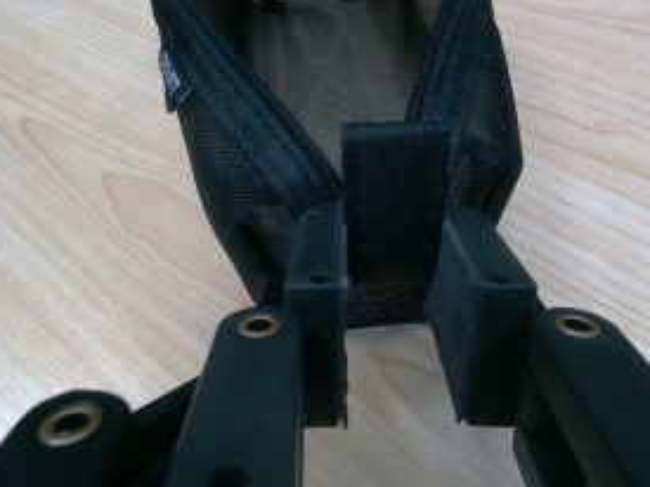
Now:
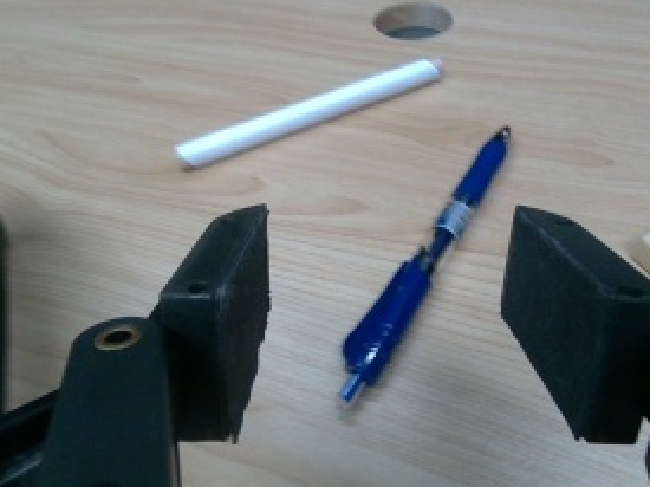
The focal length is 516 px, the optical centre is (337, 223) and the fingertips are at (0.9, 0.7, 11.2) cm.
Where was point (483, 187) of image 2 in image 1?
out of view
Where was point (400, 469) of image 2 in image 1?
out of view
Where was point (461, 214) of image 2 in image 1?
out of view
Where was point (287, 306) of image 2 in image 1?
[619, 76]
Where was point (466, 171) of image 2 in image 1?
out of view
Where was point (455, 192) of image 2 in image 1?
out of view
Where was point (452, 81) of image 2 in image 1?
out of view
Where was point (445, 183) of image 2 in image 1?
out of view
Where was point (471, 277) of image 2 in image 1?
out of view
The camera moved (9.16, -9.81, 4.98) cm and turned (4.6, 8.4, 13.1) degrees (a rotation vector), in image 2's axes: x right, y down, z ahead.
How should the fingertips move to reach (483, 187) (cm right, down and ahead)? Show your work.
Match in image 1: out of view, so can't triangulate
Depth by eye ~ 21.1 cm
Right of the camera = (x - centre x) * depth / focal length = (483 - 337) * 21.1 / 516 = 6.0 cm
Down from the camera = (y - centre y) * depth / focal length = (187 - 223) * 21.1 / 516 = -1.5 cm
From the fingertips = (right, down, depth) - fingertips = (6.0, -1.5, 21.1) - (0.9, 0.7, 11.2) = (5.1, -2.2, 9.9) cm
If I closed now, would that point be between the fingertips? no
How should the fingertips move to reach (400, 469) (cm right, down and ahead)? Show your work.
Match in image 1: out of view, so can't triangulate
Depth by eye ~ 14.9 cm
Right of the camera = (x - centre x) * depth / focal length = (400 - 337) * 14.9 / 516 = 1.8 cm
Down from the camera = (y - centre y) * depth / focal length = (469 - 223) * 14.9 / 516 = 7.1 cm
From the fingertips = (right, down, depth) - fingertips = (1.8, 7.1, 14.9) - (0.9, 0.7, 11.2) = (0.9, 6.4, 3.7) cm
If I closed now, would that point be between the fingertips? no
